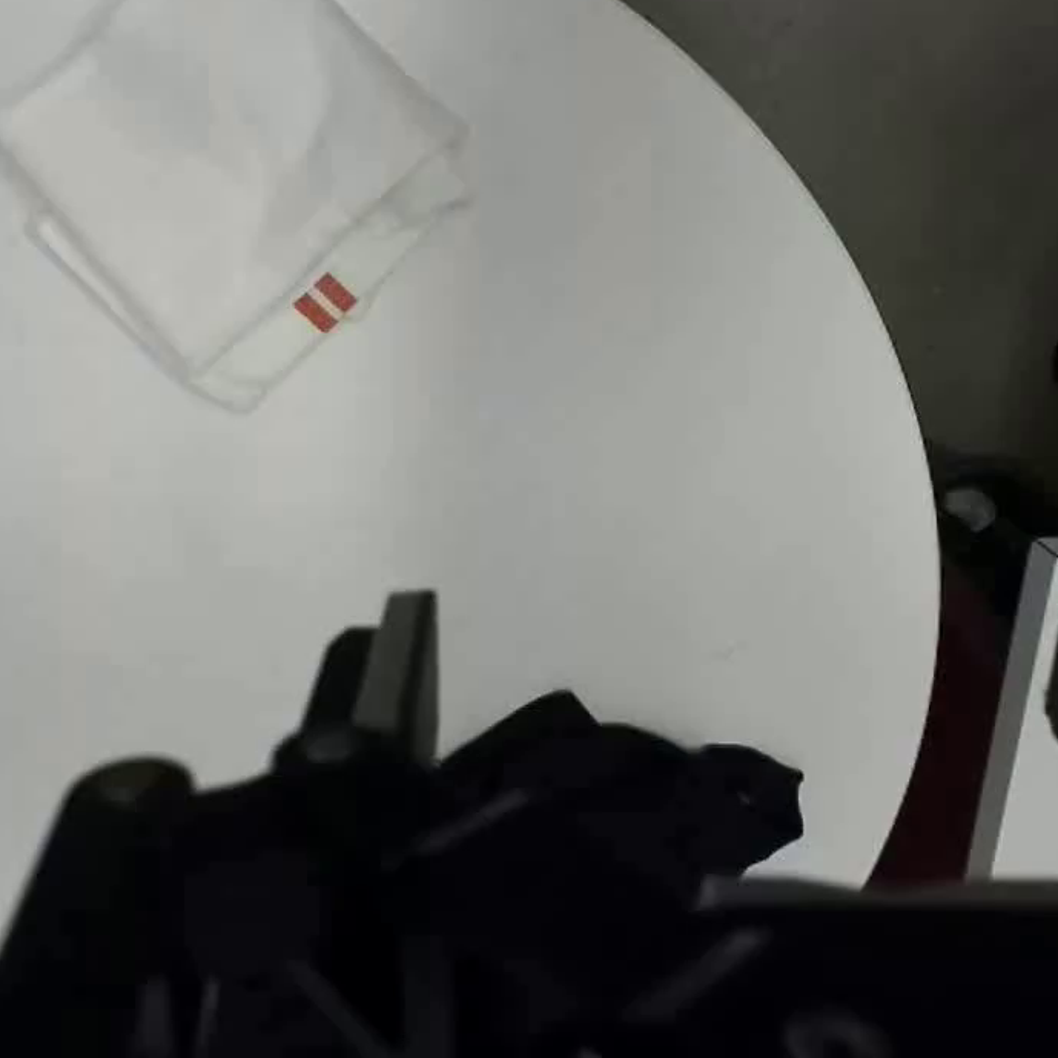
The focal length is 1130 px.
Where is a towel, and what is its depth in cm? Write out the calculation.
Location: (223, 152)
Opposite edges: (93, 293), (359, 27)
Size in the image = √((359 - 93)² + (293 - 27)²) = 376 px
Actual size ≈ 18.3 cm
Depth = focal length · actual size / size in the image = 1130 · 18.3 / 376 = 55.0 cm
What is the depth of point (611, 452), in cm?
60.8
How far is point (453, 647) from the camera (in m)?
0.641
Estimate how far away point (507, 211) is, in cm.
55.7
